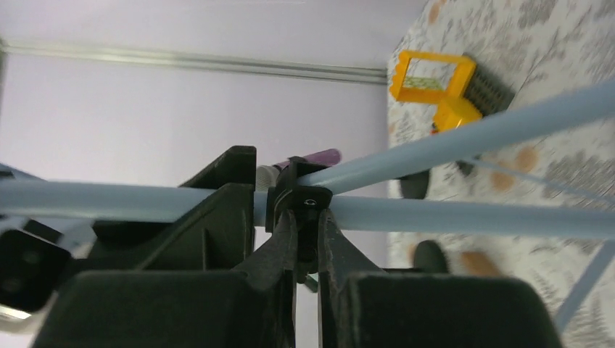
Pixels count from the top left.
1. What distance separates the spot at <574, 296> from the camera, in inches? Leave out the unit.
10.8
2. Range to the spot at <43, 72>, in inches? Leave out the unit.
29.4
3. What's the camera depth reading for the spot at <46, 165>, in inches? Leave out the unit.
28.2
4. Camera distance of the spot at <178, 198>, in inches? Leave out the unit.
6.1
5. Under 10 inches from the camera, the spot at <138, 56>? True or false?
false
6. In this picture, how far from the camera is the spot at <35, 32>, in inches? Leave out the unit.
27.6
